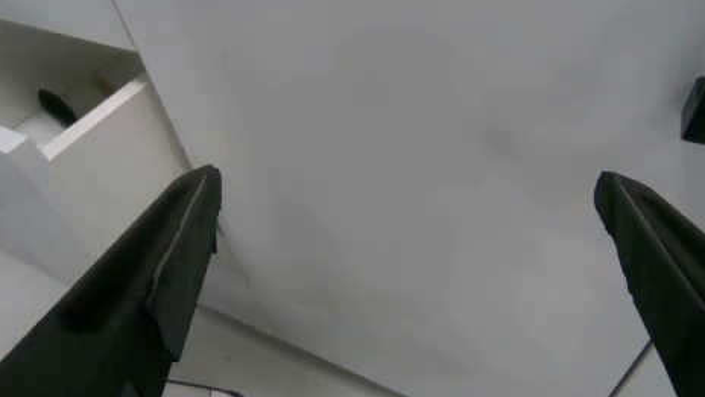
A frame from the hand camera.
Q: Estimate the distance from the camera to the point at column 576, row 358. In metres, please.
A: The distance between the lens and the point at column 576, row 358 is 0.368 m.
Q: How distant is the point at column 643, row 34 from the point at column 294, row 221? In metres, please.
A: The point at column 294, row 221 and the point at column 643, row 34 are 0.304 m apart.
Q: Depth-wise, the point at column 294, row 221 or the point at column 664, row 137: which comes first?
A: Between the point at column 664, row 137 and the point at column 294, row 221, the nearer to the camera turns out to be the point at column 664, row 137.
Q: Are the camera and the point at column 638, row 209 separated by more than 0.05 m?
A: yes
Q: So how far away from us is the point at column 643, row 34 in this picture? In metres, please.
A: The z-distance from the camera to the point at column 643, row 34 is 0.200 m.
